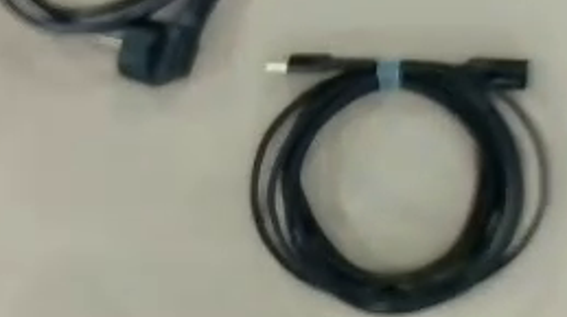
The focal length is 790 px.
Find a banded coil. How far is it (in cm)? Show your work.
Location: (395, 184)
Edge pixels: (250, 182), (545, 189)
Size in pixels = √((545 − 250)² + (189 − 182)²) = 295 px
Physical size ≈ 16.0 cm
Distance from the camera = focal length × physical size / size in pixels = 790 × 16.0 / 295 = 42.8 cm
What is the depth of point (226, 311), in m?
0.442
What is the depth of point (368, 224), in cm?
42.5
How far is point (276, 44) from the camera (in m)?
0.435
